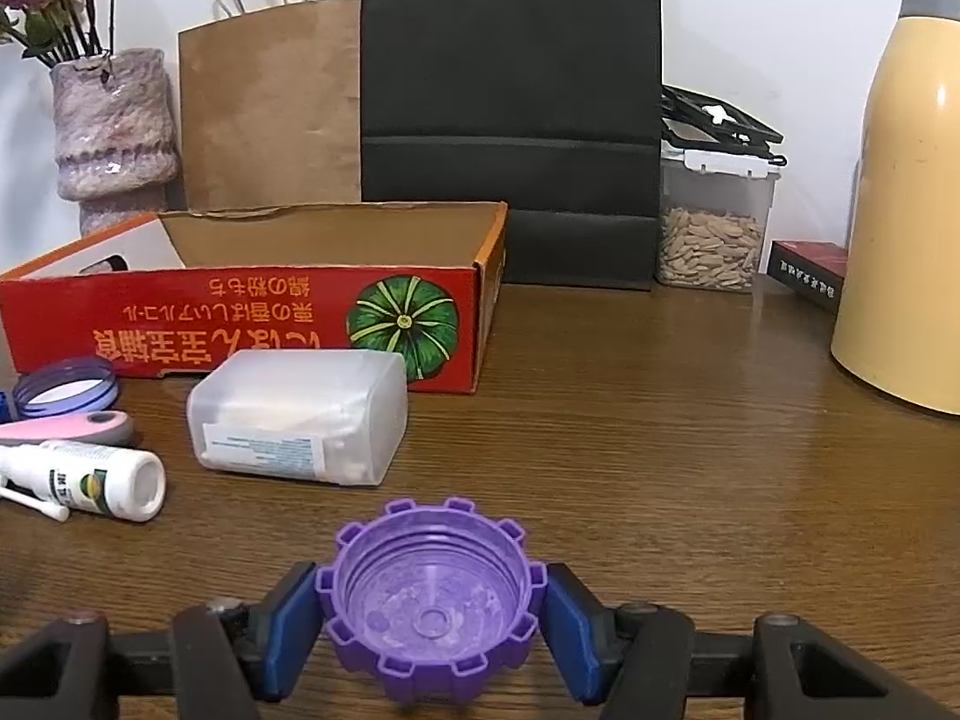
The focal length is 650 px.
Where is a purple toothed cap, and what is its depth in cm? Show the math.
Pixel: (432, 595)
Endpoints: (320, 600), (541, 600)
Size in pixels = 541 - 320 = 221 px
Real size ≈ 4.6 cm
Distance = focal length · real size / size in pixels = 650 · 4.6 / 221 = 13.5 cm
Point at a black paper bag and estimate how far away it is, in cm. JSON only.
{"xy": [510, 42], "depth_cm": 47.2}
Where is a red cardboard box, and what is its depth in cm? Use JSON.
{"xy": [160, 295], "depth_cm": 35.0}
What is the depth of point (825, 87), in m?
0.526
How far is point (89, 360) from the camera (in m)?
0.374
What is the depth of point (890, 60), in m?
0.292
